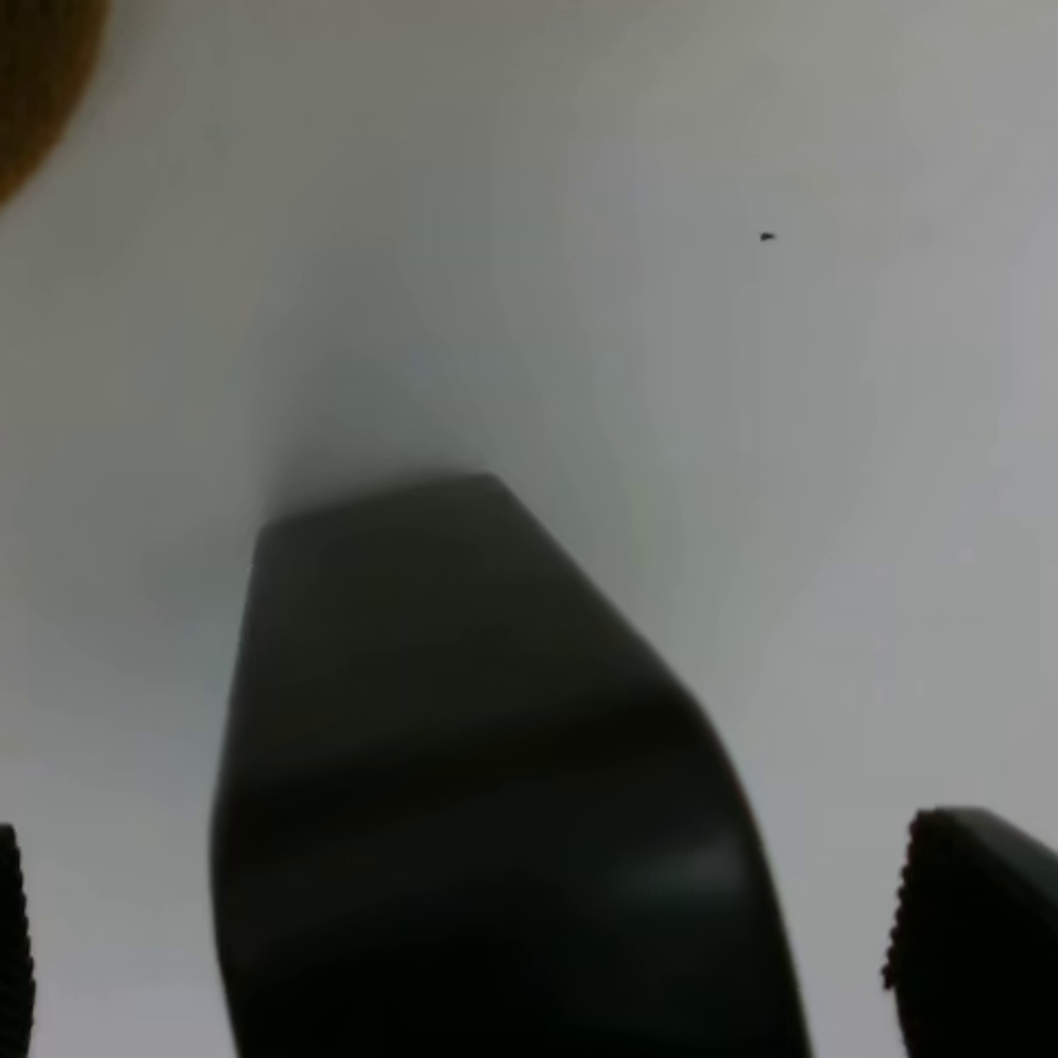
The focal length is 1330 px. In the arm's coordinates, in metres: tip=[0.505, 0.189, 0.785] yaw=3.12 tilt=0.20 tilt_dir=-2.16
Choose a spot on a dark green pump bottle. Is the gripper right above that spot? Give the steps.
Dark green pump bottle: at (474, 706)
Going straight down, the gripper lands at: (398, 666)
Offset right in the picture ~ -0.003 m
Offset up in the picture ~ 0.025 m (measured parallel to the ground, though from here the point appears below the landing spot)
Picture right, in the arm's axes = (cos(yaw), sin(yaw)) = (cos(3.12), sin(3.12)) = (-1.000, 0.022)
Picture up, in the arm's axes = (-sin(yaw), cos(yaw)) = (-0.022, -1.000)
Move = offset right * picture right + offset up * picture up = -0.003 * (-1.000, 0.022) + 0.025 * (-0.022, -1.000) = (0.002, -0.025) m
Target = tip + move = (0.505, 0.189) + (0.002, -0.025) = (0.507, 0.164) m
Distance to move = sqrt(0.002**2 + (-0.025)**2) = 0.025 m
Lined up (within 0.02 m)? 0.025 >= 0.02, so no
